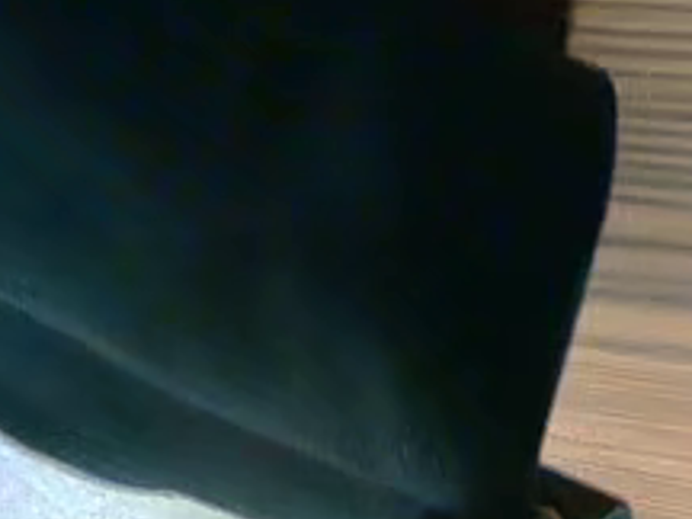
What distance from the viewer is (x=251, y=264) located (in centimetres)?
13.4

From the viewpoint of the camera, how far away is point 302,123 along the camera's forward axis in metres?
0.12

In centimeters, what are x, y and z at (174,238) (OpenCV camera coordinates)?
(-2.1, -0.3, 13.7)

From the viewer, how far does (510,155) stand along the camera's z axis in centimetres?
11.9

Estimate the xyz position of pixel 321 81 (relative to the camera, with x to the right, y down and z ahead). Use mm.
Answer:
(-2, -21, 120)

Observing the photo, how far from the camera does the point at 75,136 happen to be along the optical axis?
135mm

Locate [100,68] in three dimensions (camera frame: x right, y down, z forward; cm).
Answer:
(-2.9, -2.3, 12.9)

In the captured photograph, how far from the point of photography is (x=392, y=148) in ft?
0.40

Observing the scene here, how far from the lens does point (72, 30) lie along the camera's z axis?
0.418 ft

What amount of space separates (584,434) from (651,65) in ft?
0.24

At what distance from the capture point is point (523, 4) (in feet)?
0.36

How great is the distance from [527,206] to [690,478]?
0.06m

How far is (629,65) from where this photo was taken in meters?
0.11

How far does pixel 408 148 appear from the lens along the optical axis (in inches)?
4.77
